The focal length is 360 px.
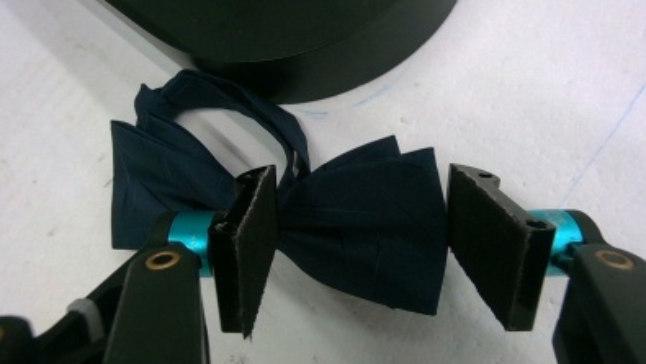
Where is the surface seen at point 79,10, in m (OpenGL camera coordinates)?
(-0.146, 0.103, -0.211)

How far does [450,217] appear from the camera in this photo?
0.094m

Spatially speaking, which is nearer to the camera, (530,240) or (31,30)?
(530,240)

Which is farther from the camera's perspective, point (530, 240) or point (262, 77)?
point (262, 77)

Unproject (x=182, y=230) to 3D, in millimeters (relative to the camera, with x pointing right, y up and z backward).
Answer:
(-31, -11, -78)

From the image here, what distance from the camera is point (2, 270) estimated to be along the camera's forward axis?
160mm

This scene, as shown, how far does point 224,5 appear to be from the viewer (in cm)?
17.9

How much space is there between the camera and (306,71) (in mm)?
129

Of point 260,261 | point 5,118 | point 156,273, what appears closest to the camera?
point 156,273

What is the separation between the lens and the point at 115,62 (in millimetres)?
188

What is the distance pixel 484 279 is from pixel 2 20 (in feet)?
1.015

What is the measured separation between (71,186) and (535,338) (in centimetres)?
19.6

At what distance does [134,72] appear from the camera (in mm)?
182

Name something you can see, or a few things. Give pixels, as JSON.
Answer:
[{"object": "navy bow tie", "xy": [363, 221]}]

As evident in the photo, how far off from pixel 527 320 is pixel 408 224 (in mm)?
41

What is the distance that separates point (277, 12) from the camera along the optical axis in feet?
0.553

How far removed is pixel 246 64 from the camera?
12.5 cm

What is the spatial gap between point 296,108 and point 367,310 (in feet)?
0.278
